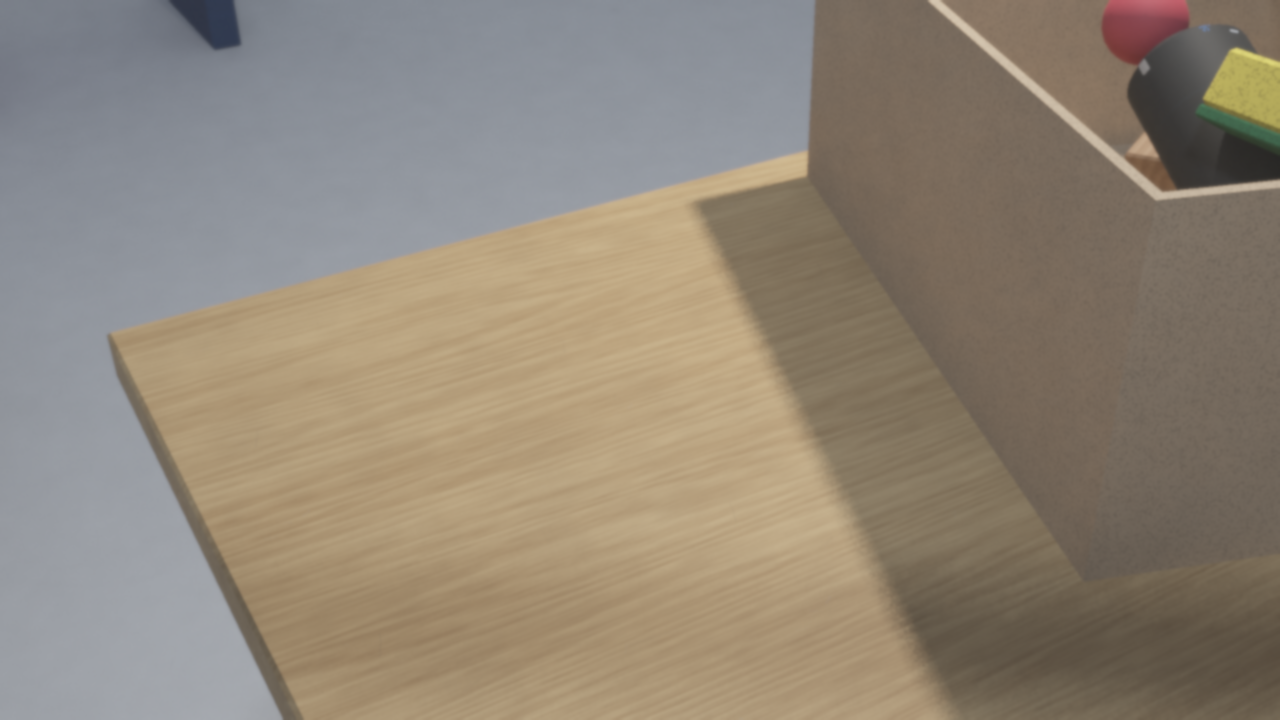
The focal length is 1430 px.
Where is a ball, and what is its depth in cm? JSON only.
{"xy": [1141, 26], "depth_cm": 71.7}
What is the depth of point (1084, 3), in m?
0.881
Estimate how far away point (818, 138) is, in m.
0.878
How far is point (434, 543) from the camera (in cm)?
60.8
